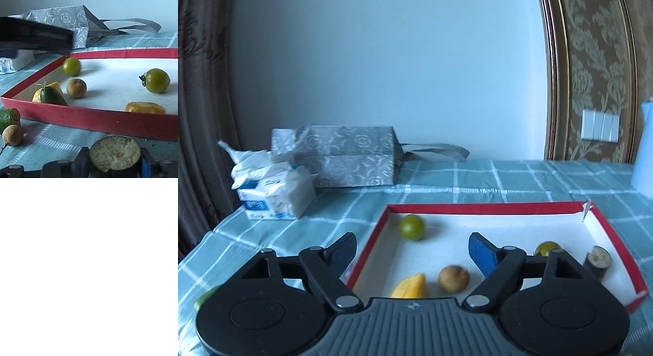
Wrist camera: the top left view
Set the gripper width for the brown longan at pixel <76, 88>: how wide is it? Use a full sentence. The brown longan at pixel <76, 88> measures 1.2 in across.
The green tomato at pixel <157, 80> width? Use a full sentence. To grasp the green tomato at pixel <157, 80>, the gripper must open about 1.4 in.
